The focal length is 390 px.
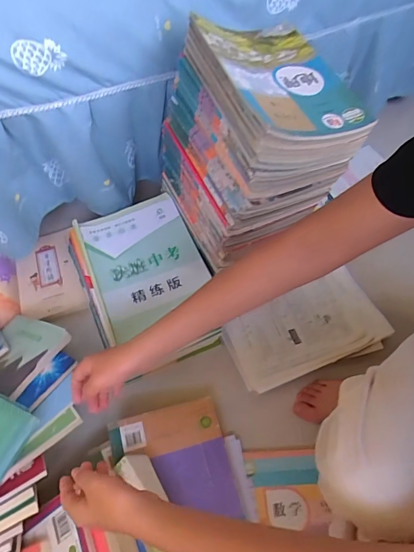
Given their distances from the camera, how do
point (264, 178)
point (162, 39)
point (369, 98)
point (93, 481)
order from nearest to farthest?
point (93, 481) < point (264, 178) < point (162, 39) < point (369, 98)

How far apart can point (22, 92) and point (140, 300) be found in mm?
372

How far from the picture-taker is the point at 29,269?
0.870m

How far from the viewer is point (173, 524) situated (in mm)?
337

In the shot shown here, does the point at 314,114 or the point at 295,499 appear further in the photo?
the point at 295,499

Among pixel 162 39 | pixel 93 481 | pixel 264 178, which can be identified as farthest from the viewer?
pixel 162 39

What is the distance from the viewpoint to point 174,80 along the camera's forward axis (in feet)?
2.189

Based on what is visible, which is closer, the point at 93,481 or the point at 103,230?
the point at 93,481

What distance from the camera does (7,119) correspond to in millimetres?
597

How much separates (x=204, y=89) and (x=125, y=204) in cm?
30.8

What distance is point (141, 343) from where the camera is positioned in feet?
1.507

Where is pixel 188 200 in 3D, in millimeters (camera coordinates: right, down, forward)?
(-36, -143, 732)

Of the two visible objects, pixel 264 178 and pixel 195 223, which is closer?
pixel 264 178

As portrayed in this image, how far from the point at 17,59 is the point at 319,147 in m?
0.437

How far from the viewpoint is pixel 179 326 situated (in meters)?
0.448

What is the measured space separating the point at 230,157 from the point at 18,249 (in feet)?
1.556

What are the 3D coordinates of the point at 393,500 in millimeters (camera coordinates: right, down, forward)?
(151, 181, 313)

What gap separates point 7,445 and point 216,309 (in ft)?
1.237

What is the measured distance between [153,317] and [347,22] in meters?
0.699

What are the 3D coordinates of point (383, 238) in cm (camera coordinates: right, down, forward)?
(16.2, -3.5, 35.5)

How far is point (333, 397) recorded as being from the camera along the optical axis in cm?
71.4

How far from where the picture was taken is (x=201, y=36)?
1.849ft

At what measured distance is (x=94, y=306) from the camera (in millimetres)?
698
